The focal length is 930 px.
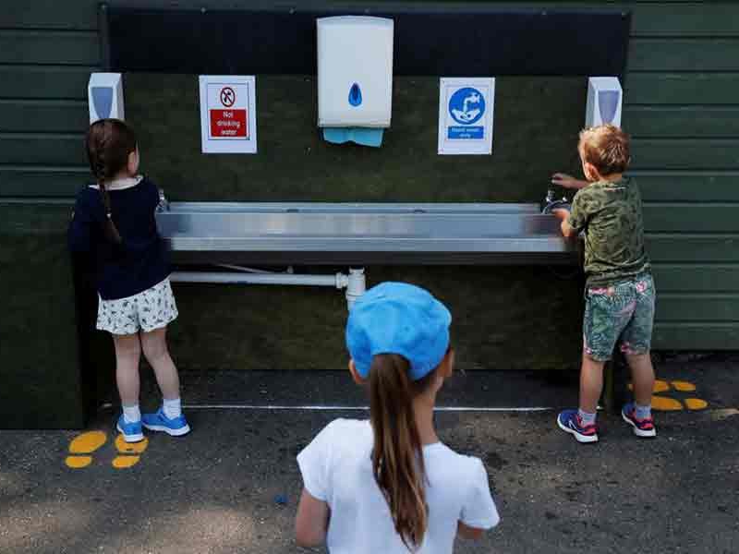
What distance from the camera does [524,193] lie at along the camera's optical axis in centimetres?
478

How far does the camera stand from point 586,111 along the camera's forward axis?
466 centimetres

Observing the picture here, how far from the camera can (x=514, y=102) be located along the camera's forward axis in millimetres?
4650

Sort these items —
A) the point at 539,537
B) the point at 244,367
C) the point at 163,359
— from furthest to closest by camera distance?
the point at 244,367
the point at 163,359
the point at 539,537

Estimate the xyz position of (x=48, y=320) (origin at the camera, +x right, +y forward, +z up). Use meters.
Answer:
(-1.44, 4.20, -0.20)

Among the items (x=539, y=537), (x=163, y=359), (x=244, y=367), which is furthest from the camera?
(x=244, y=367)

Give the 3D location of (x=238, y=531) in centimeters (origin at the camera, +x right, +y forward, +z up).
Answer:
(-51, 364, -99)

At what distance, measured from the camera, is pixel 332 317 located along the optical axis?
5.00 meters

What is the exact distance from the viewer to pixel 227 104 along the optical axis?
4.59m

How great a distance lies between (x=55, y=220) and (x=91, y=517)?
136 cm

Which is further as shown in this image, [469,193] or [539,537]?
[469,193]

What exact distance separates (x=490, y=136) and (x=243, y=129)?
4.05ft

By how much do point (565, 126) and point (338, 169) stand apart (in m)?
1.16

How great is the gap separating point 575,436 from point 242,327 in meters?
1.82

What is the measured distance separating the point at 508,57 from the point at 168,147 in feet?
5.70

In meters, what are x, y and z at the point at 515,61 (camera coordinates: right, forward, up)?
(0.72, 4.59, 1.06)

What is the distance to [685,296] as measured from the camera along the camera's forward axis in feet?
16.8

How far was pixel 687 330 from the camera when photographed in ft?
17.0

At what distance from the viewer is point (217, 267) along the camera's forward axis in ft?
16.0

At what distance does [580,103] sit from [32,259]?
2.71 meters

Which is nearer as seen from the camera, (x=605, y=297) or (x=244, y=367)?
(x=605, y=297)

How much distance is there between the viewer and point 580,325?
16.6ft

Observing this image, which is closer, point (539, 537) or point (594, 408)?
point (539, 537)
